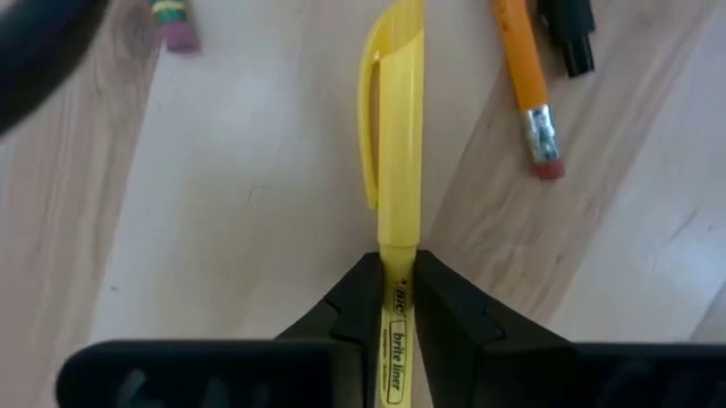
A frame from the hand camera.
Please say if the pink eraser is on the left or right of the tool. Hmm, right.
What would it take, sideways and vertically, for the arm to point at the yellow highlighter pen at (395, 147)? Roughly 0.4 cm to the left and 4.0 cm up.
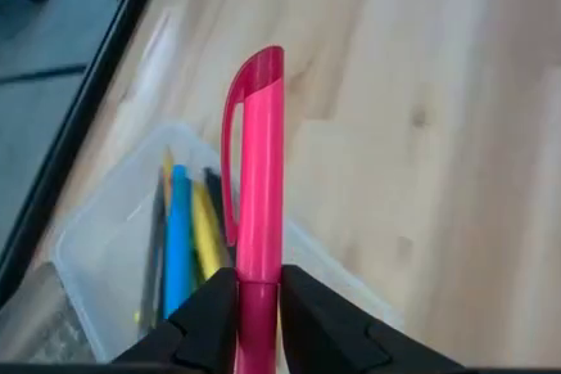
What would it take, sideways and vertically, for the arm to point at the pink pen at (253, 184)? Roughly 0.3 cm to the left and 2.8 cm up.
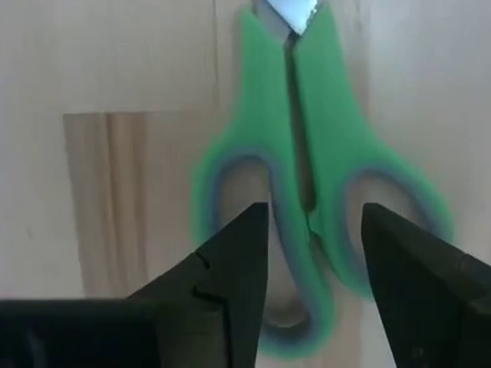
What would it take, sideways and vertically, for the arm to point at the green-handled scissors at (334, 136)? Roughly 0.6 cm to the right and 1.9 cm up.
